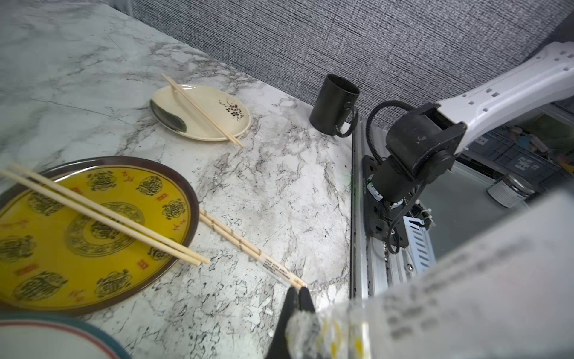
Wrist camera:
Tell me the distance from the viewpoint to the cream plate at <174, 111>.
The camera is 31.8 cm from the cream plate at <174, 111>.

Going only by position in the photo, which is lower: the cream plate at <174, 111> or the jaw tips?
The jaw tips are lower in the photo.

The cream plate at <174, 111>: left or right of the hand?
Left!

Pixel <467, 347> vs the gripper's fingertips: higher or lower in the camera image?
In the camera image, pixel <467, 347> appears lower than the gripper's fingertips.

